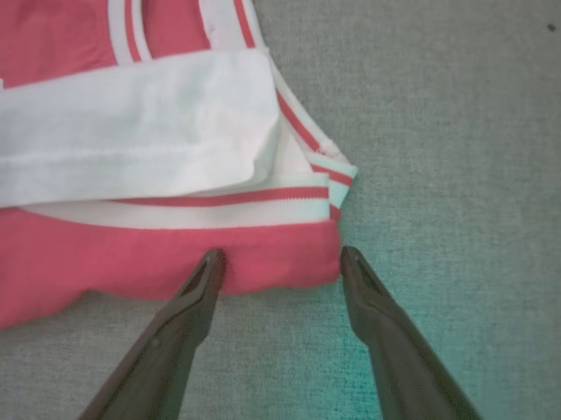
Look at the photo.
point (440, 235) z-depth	111 mm.
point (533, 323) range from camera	105 mm.
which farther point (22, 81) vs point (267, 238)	Point (22, 81).
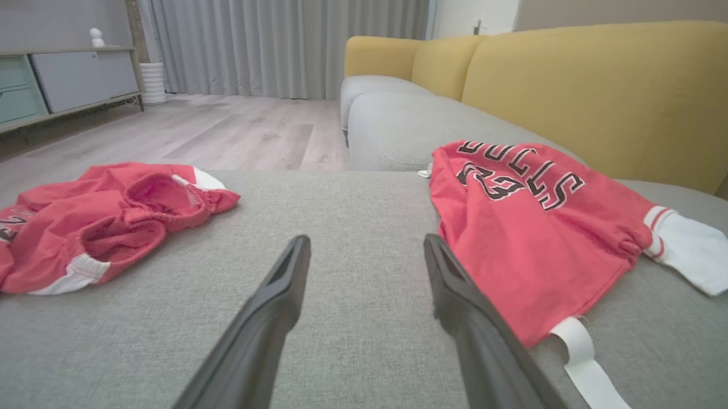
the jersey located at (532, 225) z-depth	269 mm.
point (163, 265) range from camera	236 mm.
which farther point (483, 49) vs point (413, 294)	Point (483, 49).
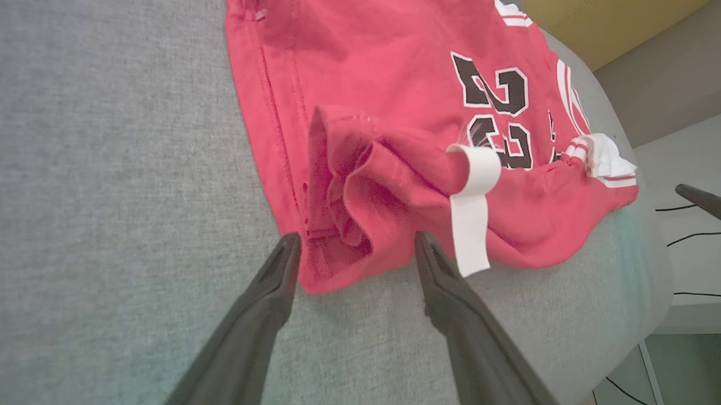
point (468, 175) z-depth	114 mm.
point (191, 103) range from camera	128 mm.
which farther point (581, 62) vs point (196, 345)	Point (581, 62).
